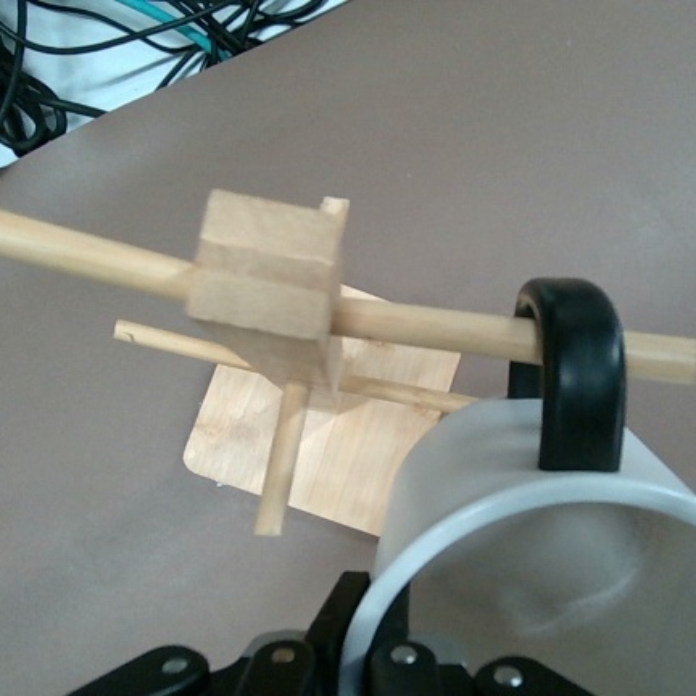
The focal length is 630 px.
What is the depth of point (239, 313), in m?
0.152
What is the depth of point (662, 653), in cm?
17.2
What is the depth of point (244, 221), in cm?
14.7
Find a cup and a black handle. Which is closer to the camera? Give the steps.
Cup: at (614, 579), depth ≈ 19.9 cm
Black handle: at (582, 377), depth ≈ 12.0 cm
Comparison: 12.0 < 19.9
Answer: black handle
